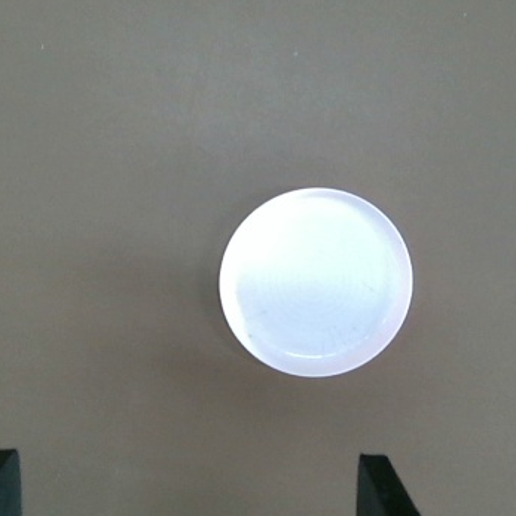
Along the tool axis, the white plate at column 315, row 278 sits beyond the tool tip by 0.399 metres.
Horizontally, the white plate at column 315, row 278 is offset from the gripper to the right.
